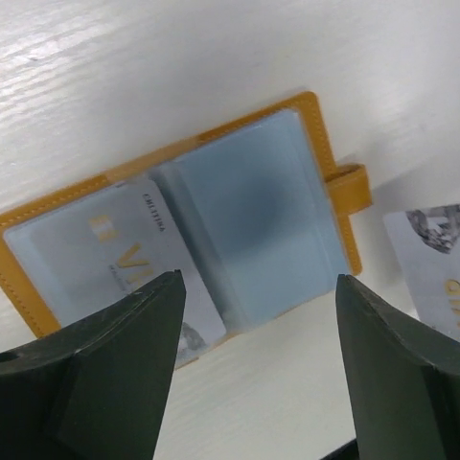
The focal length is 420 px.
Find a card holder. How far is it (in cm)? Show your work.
Location: (255, 198)
Endpoints: (20, 313), (366, 173)
Span in the image = √((366 - 20)² + (313 - 173)²) = 373 px
Physical span ≈ 17.0 cm
Depth = focal length · physical span / span in the image = 420 · 17.0 / 373 = 19.1 cm
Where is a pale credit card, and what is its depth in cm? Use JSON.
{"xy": [458, 241], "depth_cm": 17.0}
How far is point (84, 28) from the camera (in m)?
0.158
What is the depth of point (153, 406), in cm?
11.3
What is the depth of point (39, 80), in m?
0.158
